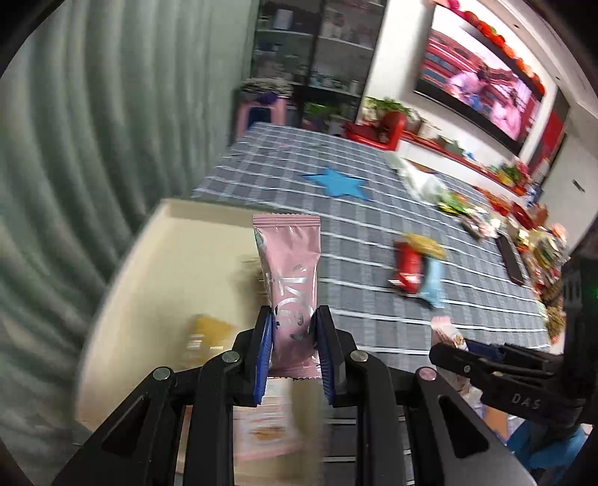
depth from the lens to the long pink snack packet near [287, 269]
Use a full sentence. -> The camera sees the long pink snack packet near [287, 269] at a depth of 12.7 cm.
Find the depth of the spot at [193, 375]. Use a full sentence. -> The spot at [193, 375] lies at roughly 7.3 cm from the camera.
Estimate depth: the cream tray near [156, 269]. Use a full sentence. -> Measured from the camera, the cream tray near [156, 269] is 23.0 cm away.
